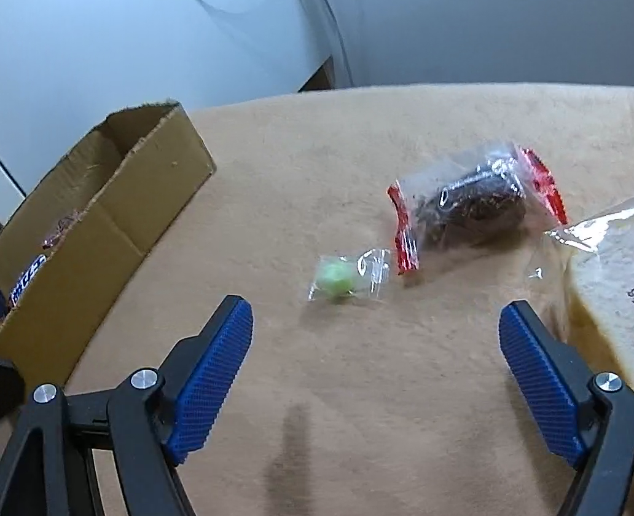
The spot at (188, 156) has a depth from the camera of 10.7 inches.
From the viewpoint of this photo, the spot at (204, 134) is 13.9 inches away.
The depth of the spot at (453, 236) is 6.3 inches.
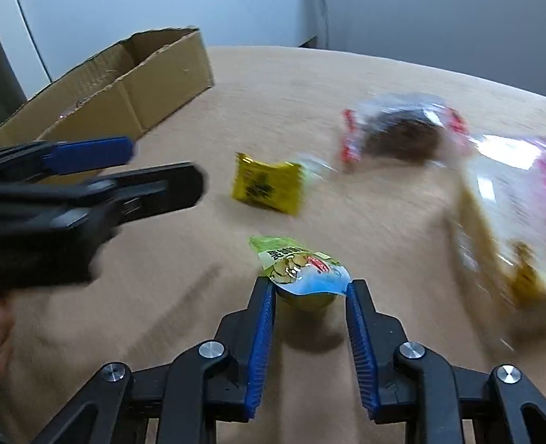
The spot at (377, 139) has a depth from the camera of 7.4 inches.
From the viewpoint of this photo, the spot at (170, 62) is 10.3 inches away.
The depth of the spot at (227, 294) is 6.0 inches.
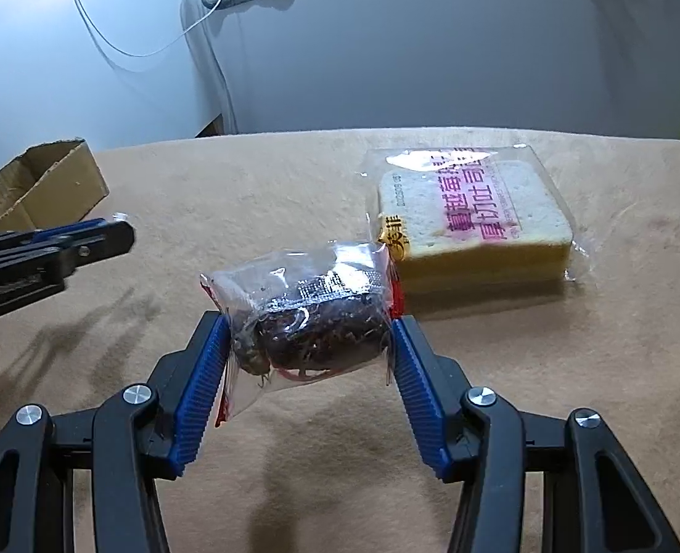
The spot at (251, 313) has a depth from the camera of 4.5 inches.
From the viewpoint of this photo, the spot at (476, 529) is 1.9 inches away.
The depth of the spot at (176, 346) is 7.6 inches.
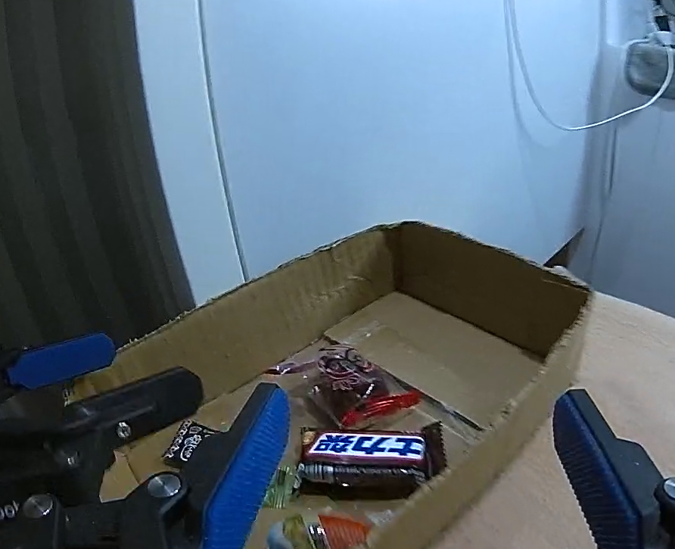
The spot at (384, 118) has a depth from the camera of 13.2 inches.
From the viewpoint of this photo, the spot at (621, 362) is 10.3 inches away.
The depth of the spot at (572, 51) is 20.0 inches.
